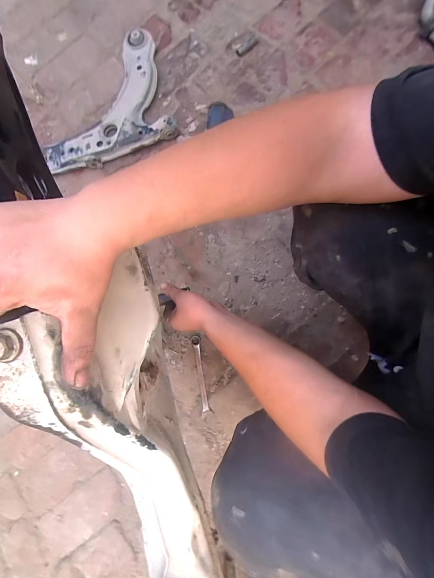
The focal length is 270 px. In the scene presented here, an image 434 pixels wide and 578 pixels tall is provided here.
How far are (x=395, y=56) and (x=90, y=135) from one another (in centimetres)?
86.9

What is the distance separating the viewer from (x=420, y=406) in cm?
30.0

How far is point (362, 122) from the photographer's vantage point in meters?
0.22

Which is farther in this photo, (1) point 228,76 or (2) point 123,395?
(1) point 228,76

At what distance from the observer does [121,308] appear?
276 mm

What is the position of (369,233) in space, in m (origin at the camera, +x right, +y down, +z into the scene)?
(0.161, -0.058, 0.283)

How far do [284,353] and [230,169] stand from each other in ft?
0.81

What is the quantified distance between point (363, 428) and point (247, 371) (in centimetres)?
15.5

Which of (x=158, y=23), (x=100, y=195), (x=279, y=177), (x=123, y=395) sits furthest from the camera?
(x=158, y=23)

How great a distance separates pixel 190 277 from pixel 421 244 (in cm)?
52.8

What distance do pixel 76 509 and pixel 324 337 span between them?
2.499 feet

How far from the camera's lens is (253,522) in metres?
0.28

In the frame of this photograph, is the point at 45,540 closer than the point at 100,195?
No

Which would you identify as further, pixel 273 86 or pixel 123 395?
pixel 273 86

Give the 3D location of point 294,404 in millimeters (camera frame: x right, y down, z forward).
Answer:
(92, 137, 318)

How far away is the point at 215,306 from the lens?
0.46 m

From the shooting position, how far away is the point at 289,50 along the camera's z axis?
2.467 ft

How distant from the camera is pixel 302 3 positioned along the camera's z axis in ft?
2.44

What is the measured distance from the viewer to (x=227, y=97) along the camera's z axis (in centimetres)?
73.7

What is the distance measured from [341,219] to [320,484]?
293 millimetres

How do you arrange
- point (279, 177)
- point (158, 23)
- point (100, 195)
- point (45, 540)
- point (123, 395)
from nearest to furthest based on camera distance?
1. point (100, 195)
2. point (279, 177)
3. point (123, 395)
4. point (45, 540)
5. point (158, 23)

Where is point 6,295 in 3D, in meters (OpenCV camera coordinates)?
(-0.144, 0.005, 0.182)

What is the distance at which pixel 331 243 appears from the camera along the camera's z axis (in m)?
0.31
